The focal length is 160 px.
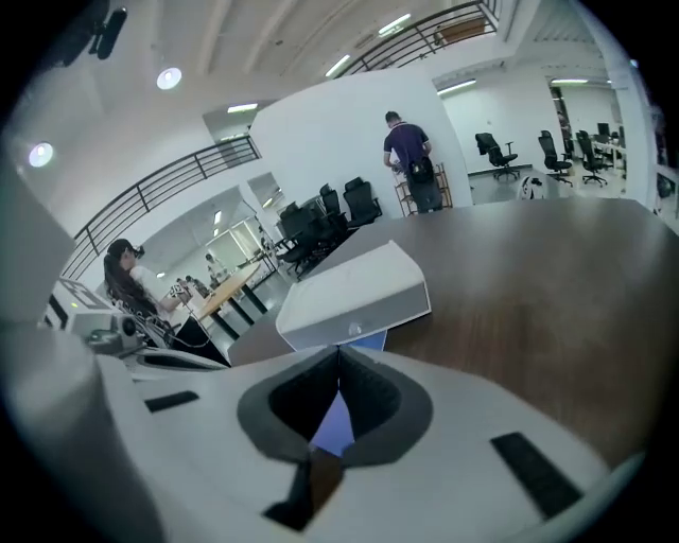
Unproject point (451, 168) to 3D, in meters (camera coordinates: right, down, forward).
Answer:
(1.542, -1.388, 1.716)

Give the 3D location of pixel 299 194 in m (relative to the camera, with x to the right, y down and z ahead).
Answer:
(-0.989, -1.845, 3.702)

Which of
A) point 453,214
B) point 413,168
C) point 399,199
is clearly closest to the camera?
point 453,214

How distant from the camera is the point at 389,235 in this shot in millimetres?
570

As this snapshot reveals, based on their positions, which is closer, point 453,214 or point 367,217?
point 453,214

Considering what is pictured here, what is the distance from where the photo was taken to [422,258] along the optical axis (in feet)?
1.195

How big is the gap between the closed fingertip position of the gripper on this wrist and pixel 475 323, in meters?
0.213

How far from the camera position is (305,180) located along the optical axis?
3.347m

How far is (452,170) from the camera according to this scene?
172.7cm

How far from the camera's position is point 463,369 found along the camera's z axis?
0.143m

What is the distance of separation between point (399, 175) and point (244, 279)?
2.511 meters

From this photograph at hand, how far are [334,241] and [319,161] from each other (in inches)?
65.05

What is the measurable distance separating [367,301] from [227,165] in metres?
5.055

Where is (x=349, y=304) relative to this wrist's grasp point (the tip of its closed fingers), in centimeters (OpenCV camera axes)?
(2.2, 0.1, 12.5)

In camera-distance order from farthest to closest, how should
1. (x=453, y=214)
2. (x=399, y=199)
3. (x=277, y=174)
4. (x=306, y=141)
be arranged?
1. (x=277, y=174)
2. (x=306, y=141)
3. (x=399, y=199)
4. (x=453, y=214)

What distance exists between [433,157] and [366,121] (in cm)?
115.2

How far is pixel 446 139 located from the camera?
1530 millimetres

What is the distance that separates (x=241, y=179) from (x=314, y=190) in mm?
1989

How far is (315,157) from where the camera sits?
282.1cm

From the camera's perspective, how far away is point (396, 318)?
232 millimetres

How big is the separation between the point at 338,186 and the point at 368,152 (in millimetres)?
901

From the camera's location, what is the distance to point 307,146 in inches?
108.38

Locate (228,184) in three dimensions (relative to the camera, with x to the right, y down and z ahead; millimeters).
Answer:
(-2724, -2084, 3189)

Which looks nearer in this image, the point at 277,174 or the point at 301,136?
the point at 301,136

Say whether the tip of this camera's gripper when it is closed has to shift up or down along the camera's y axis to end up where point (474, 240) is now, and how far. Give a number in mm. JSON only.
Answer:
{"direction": "up", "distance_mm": 122}

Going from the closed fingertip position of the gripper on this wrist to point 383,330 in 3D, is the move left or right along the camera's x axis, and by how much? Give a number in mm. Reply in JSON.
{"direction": "right", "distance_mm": 78}

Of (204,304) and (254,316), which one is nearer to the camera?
(204,304)
